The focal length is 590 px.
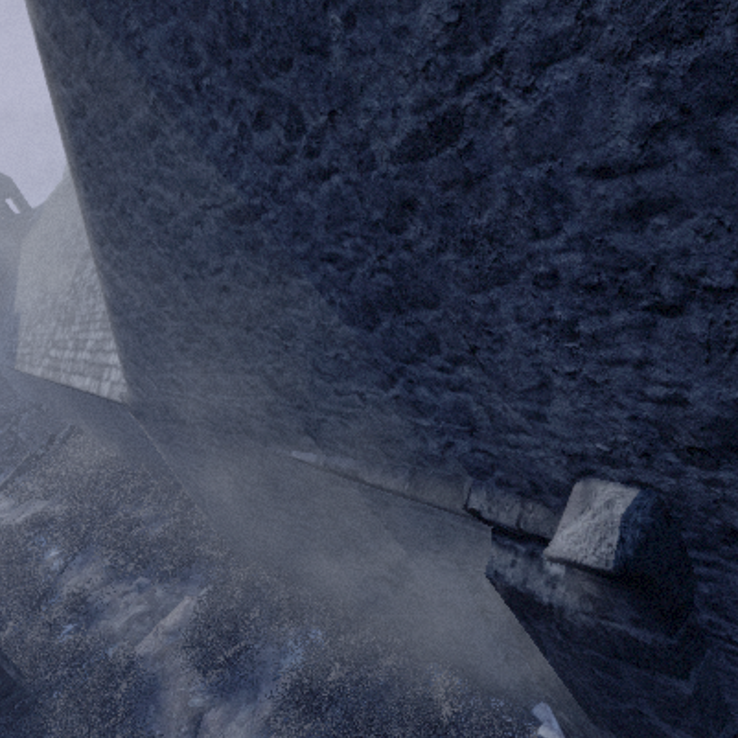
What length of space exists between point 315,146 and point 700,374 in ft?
6.80

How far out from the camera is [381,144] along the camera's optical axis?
2.69m

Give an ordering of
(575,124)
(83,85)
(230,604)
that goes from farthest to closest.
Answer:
1. (230,604)
2. (83,85)
3. (575,124)

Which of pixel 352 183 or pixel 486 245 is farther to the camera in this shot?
pixel 352 183

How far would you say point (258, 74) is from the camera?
303 centimetres

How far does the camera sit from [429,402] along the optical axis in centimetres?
370

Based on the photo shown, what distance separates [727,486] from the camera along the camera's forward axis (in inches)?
93.6

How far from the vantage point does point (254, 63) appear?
9.85 feet

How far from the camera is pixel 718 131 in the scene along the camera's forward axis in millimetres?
1684

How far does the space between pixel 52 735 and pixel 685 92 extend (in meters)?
9.71

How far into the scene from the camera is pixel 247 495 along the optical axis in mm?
7465

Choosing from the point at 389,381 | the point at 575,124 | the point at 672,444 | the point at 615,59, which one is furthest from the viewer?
the point at 389,381

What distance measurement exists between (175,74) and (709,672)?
4.45 metres

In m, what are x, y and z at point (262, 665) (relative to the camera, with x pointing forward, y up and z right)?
(7.43, -3.75, -1.37)

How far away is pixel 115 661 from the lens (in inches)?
333

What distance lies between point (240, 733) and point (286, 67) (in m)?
6.90

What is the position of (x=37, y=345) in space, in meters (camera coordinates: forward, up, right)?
(20.89, 0.89, -12.13)

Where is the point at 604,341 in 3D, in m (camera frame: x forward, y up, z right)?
(2.40, 0.11, 0.93)

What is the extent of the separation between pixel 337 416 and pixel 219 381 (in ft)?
5.79

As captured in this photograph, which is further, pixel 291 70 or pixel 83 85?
pixel 83 85

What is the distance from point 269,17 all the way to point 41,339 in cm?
2115

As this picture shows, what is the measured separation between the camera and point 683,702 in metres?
3.08

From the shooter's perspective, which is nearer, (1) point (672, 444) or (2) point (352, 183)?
(1) point (672, 444)
